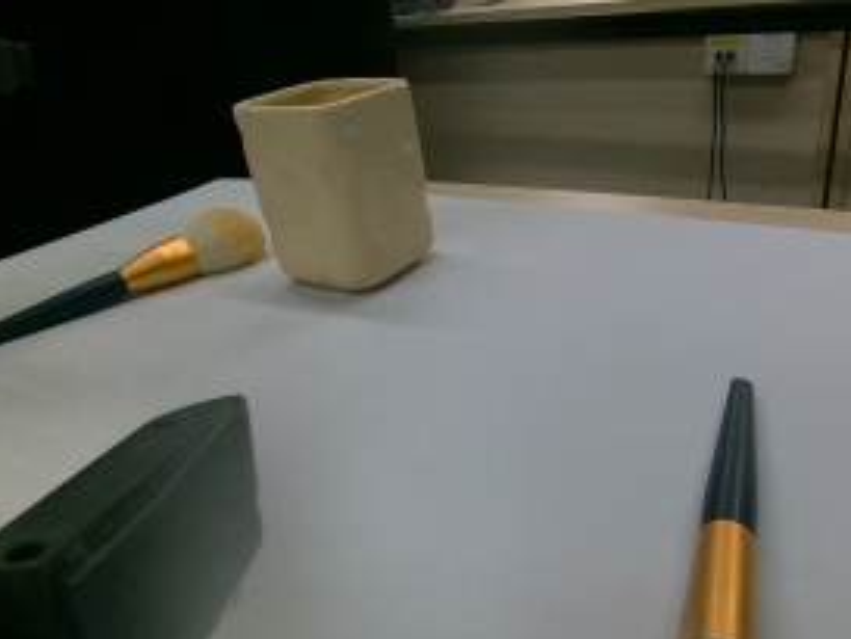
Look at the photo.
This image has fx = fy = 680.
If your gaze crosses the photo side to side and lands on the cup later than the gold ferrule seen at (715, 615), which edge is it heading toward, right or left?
left

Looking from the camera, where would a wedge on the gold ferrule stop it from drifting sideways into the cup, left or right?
left

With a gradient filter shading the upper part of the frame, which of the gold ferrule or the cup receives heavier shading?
the cup

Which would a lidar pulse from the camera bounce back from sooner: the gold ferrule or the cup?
the gold ferrule

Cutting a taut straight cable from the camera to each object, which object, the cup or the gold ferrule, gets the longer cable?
the cup

